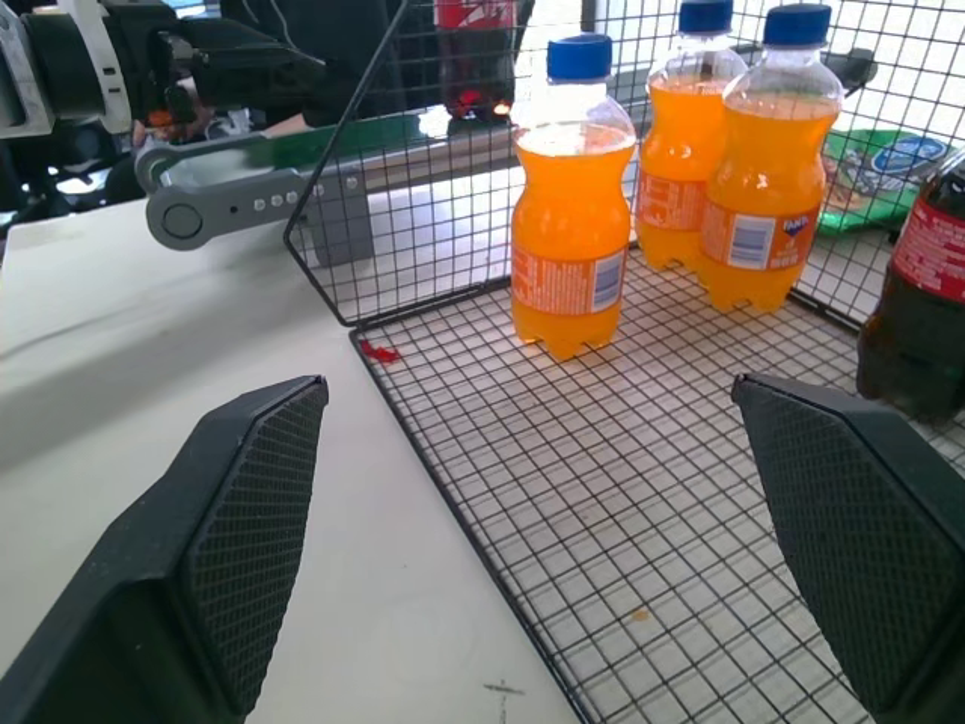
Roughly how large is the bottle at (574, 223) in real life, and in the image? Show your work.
True size ≈ 15.9 cm
Endpoints: (574, 38), (574, 355)
Apparent size = 355 - 38 = 317 px
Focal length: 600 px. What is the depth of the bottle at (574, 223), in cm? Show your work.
Distance from the camera = focal length · true size / apparent size = 600 · 15.9 / 317 = 30.1 cm
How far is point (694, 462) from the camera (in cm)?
27.6
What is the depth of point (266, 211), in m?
0.401
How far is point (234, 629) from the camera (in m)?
0.064
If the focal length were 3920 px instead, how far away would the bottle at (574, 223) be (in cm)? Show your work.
Distance from the camera = focal length · true size / apparent size = 3920 · 15.9 / 317 = 196.6 cm
